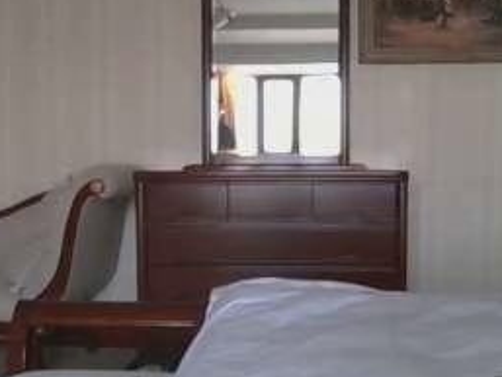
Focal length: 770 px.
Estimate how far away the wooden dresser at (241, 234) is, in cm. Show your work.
True size ≈ 110.5 cm
Endpoints: (139, 234), (405, 234)
Size in pixels = 405 - 139 = 266 px
Depth = focal length · true size / size in pixels = 770 · 110.5 / 266 = 319.9 cm
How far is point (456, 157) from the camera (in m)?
3.605
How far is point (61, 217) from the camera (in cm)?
302.1
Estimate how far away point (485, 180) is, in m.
3.605
